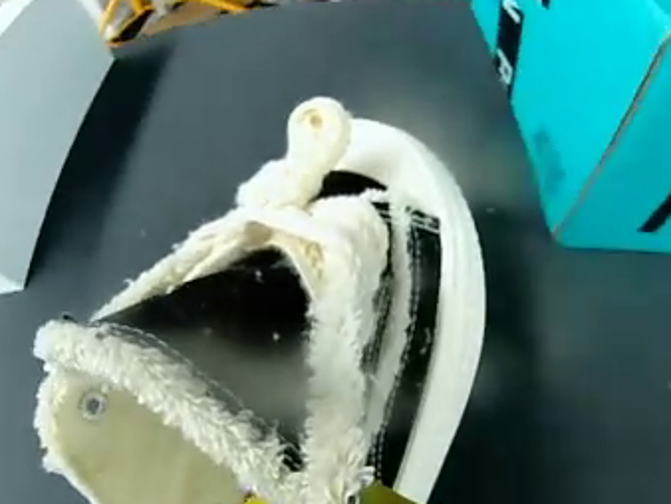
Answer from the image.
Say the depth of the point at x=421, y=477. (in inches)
about 6 inches
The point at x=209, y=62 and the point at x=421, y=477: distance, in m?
about 0.38 metres
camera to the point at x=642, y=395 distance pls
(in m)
about 0.18 metres
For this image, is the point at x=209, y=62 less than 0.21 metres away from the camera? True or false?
false
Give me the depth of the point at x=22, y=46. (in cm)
about 26 centimetres
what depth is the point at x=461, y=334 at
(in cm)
about 15 centimetres
